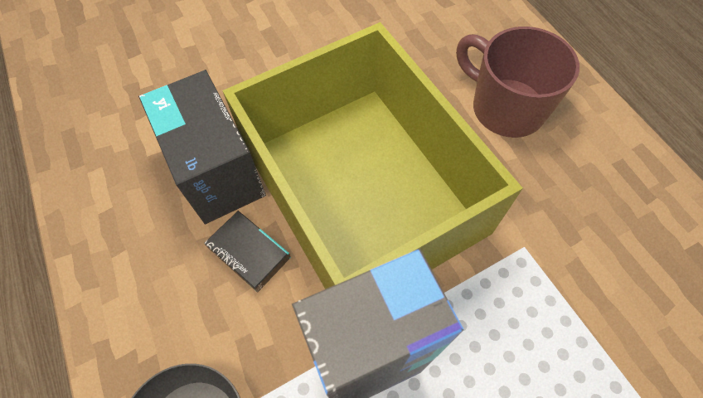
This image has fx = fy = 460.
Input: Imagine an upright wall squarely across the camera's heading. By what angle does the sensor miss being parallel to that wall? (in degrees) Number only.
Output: 63
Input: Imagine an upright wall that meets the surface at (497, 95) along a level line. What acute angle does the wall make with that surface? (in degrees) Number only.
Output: 3
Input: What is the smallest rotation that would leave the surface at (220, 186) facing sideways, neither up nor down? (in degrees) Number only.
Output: 0
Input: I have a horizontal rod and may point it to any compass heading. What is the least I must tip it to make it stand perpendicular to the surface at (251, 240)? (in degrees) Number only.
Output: 90
